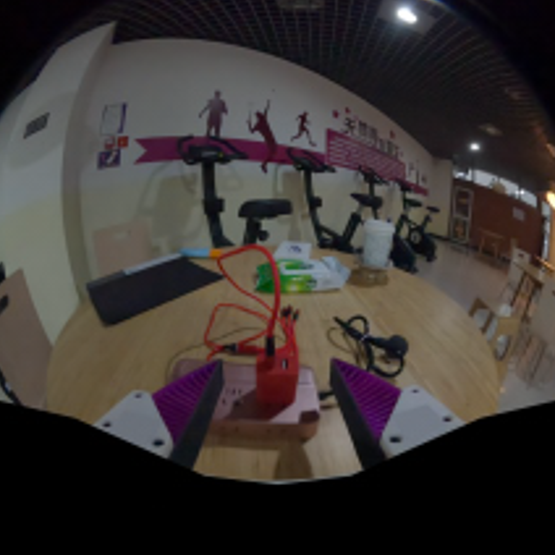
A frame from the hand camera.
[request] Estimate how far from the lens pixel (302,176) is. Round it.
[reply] Pixel (302,176) is at a depth of 2.5 m.
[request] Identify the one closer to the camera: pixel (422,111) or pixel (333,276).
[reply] Comparing pixel (422,111) and pixel (333,276), the smaller distance from the camera belongs to pixel (333,276).
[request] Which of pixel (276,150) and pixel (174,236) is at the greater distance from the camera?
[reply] Checking pixel (276,150) against pixel (174,236), the farther from the camera turns out to be pixel (276,150).
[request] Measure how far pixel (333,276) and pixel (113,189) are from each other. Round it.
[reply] Between pixel (333,276) and pixel (113,189), the distance is 1.8 m.
